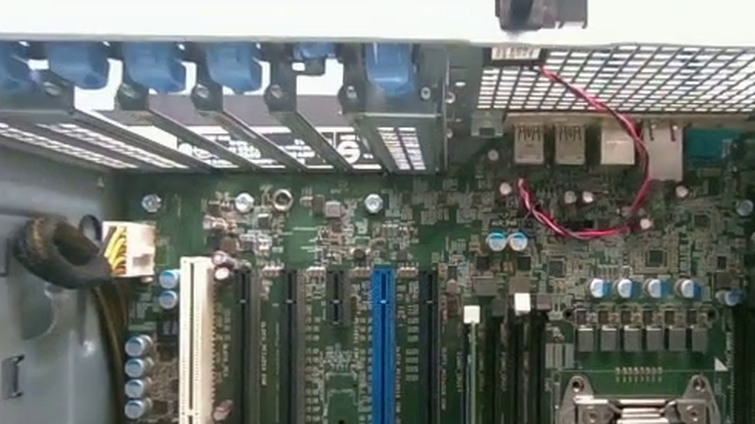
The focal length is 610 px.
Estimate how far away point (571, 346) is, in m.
0.281
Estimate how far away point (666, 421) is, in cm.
27.4
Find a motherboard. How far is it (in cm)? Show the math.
Location: (412, 341)
Edges: (138, 380), (735, 339)
Apparent span = √((735 − 138)² + (380 − 339)²) = 598 px
Real span ≈ 27.5 cm
Depth = focal length × real span ÷ apparent span = 610 × 27.5 ÷ 598 = 28.1 cm
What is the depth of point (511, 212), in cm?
28.1
